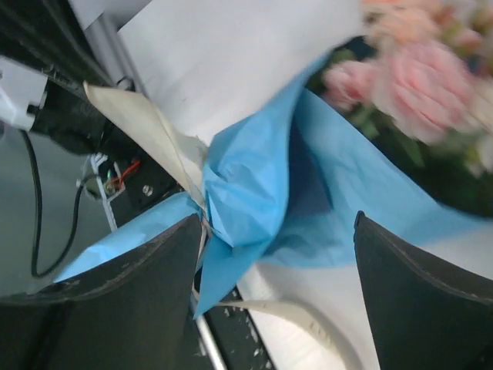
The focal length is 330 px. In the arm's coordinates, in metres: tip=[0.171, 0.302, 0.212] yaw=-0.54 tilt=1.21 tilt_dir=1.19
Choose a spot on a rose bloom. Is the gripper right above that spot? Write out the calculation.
Rose bloom: at (348, 77)
Going straight down, the gripper lands at: (357, 255)
Offset right in the picture ≈ 0.018 m (as if seen from straight overhead; perspective puts the point's pixel left of the landing spot)
Offset up in the picture ≈ 0.144 m
Picture right, in the arm's axes = (cos(yaw), sin(yaw)) = (cos(-0.54), sin(-0.54)) = (0.858, -0.514)
Picture up, in the arm's axes = (-sin(yaw), cos(yaw)) = (0.514, 0.858)
Move = offset right × picture right + offset up × picture up = 0.018 × (0.858, -0.514) + 0.144 × (0.514, 0.858) = (0.089, 0.114) m
New position = tip + move = (0.171, 0.302) + (0.089, 0.114) = (0.260, 0.416) m
Distance to move = √(0.089² + 0.114²) = 0.145 m
Lined up (within 0.02 m)? 0.145 ≥ 0.02, so no
